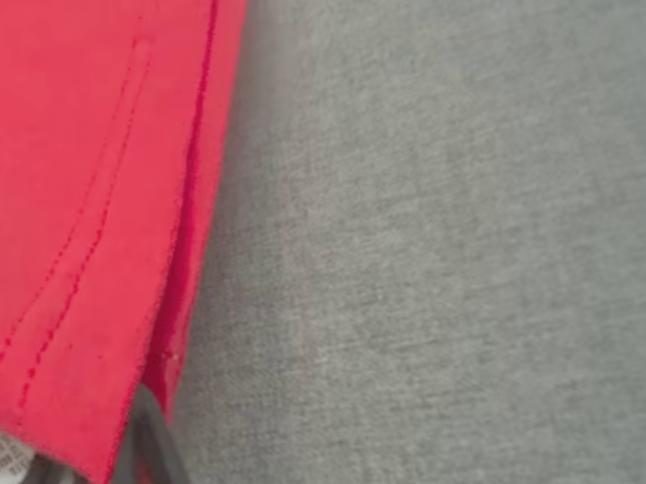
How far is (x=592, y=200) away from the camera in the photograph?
0.137 meters

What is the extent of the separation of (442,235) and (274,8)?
2.68 inches

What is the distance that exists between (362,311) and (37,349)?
5.6 cm

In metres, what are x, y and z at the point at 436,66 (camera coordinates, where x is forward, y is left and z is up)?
(0.156, -0.019, 0.032)

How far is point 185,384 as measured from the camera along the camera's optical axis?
13.5 centimetres

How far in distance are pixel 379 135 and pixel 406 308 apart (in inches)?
1.38

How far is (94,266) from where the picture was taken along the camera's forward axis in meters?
0.137

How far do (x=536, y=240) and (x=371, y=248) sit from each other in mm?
25

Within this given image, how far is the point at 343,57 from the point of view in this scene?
0.163m

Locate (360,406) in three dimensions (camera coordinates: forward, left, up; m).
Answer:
(0.128, -0.006, -0.027)

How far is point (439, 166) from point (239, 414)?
0.055m

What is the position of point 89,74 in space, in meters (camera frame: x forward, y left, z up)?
(0.172, 0.052, 0.039)

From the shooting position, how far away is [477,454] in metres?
0.121

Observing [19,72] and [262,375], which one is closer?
[262,375]

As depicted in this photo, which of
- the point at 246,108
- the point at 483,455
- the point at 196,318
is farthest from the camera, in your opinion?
the point at 246,108

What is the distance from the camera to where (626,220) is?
0.134m

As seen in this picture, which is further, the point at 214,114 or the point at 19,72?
the point at 19,72

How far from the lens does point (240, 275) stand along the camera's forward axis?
0.471 feet

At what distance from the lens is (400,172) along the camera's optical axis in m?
0.147

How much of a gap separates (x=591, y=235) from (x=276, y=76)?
0.068 m

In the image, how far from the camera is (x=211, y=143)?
0.152 metres

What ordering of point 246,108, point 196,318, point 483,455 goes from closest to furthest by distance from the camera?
point 483,455 → point 196,318 → point 246,108

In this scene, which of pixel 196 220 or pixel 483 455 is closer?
pixel 483 455
